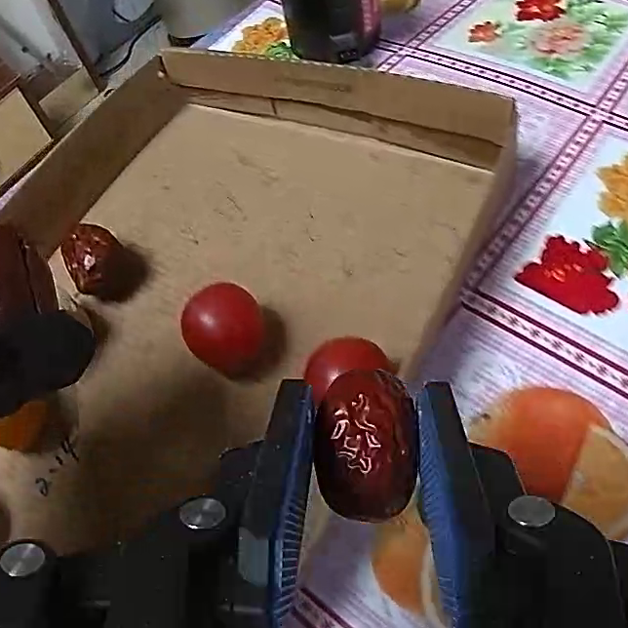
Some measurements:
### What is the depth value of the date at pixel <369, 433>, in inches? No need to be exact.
4 in

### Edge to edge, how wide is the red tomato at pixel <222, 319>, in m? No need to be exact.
0.03 m

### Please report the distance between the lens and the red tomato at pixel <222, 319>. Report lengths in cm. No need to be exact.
20 cm

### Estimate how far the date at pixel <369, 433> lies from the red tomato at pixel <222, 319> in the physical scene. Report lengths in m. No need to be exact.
0.10 m

